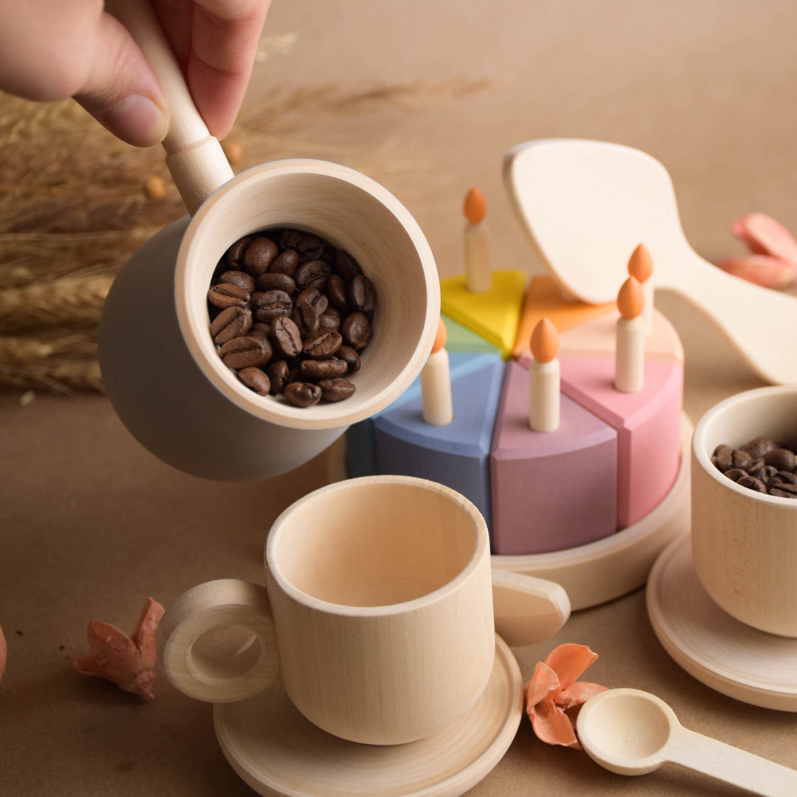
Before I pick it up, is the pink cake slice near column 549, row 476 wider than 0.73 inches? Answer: Yes.
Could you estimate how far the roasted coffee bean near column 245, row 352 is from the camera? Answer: Estimated at 16.2 inches.
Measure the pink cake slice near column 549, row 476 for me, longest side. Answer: close to 2.4 inches
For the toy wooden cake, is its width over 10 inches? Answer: No.
